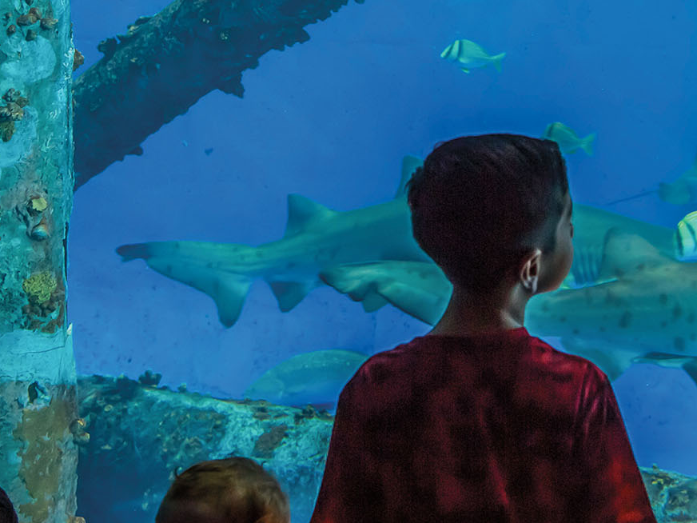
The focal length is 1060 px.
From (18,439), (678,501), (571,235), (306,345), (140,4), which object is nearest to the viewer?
(571,235)

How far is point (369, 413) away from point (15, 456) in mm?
2672

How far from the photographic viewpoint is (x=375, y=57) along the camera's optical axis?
3183 centimetres

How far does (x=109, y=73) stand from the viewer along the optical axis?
6208mm

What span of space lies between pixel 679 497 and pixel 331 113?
86.5ft

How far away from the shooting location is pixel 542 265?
1.44 meters

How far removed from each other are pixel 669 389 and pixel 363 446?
59.4 ft

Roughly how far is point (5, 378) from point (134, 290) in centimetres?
2045

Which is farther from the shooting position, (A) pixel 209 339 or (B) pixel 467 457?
(A) pixel 209 339

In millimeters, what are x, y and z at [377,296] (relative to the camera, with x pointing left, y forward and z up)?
(-126, 4585, -137)

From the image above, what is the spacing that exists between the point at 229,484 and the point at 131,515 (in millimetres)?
4483

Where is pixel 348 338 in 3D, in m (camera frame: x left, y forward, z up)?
(-0.02, 23.57, -1.62)

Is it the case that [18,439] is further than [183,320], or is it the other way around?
[183,320]

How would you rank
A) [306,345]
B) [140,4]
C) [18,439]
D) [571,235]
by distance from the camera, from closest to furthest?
1. [571,235]
2. [18,439]
3. [306,345]
4. [140,4]

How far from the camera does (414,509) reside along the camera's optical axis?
1.44 meters

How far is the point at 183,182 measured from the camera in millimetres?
30753

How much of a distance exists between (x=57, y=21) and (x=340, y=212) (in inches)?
95.7

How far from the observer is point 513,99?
87.1ft

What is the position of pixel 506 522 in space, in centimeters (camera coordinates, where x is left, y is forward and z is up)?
(-21, 142, -33)

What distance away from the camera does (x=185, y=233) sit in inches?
1145

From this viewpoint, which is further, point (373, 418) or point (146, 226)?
point (146, 226)

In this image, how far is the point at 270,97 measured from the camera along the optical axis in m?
30.9

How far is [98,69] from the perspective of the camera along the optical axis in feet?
20.4
